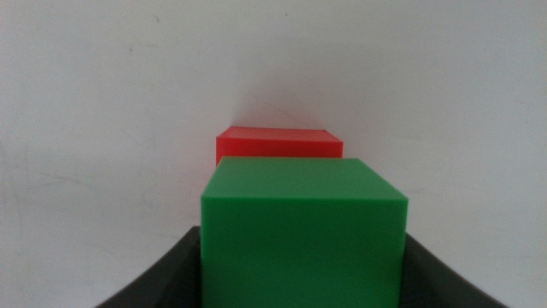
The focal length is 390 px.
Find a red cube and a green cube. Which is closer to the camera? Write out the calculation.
Red cube: at (244, 141), depth ≈ 17.2 cm
Green cube: at (304, 215), depth ≈ 10.6 cm
Comparison: 10.6 < 17.2
Closer to the camera: green cube
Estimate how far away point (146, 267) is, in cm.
21.0
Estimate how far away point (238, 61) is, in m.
0.189
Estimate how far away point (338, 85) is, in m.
0.194
